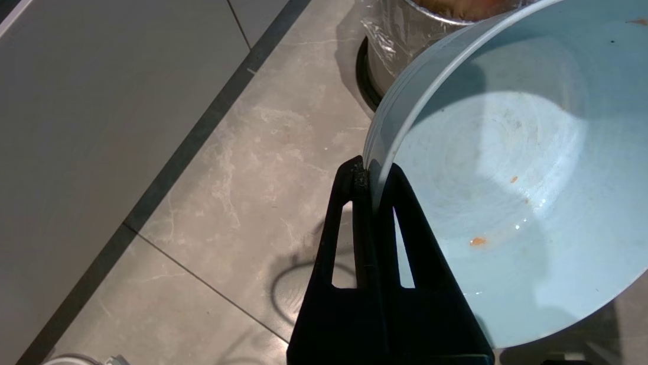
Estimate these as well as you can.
<question>Give me the depth of the point at (59,39). (in cm) A rough figure will do. Number only.</question>
<answer>33</answer>
<question>Give me the depth of the point at (558,358). (in cm) A rough figure will do. Number only.</question>
<answer>61</answer>
<question>Give me the depth of the point at (180,247). (in cm) A rough figure will do. Number only.</question>
<answer>66</answer>
